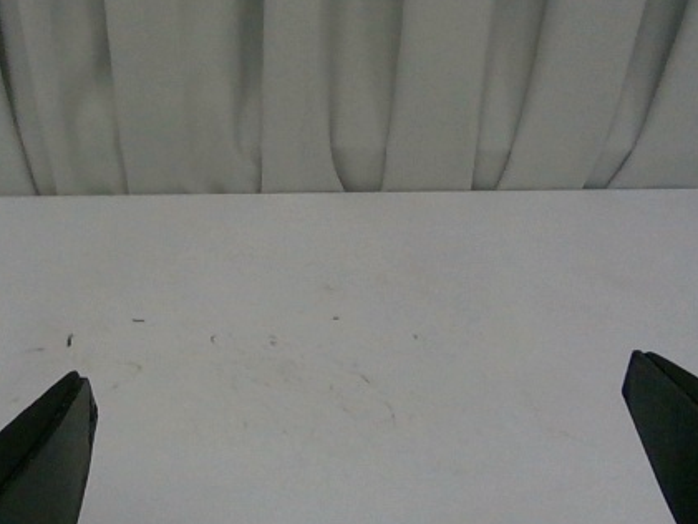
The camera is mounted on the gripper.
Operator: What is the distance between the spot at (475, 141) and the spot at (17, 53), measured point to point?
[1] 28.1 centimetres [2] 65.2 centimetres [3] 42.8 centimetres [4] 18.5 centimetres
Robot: 3
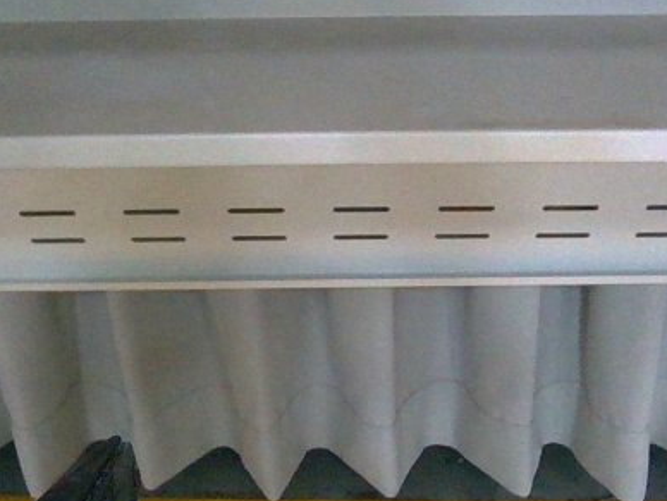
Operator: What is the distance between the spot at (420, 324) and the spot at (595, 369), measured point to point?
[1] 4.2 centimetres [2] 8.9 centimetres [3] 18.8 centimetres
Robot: 3
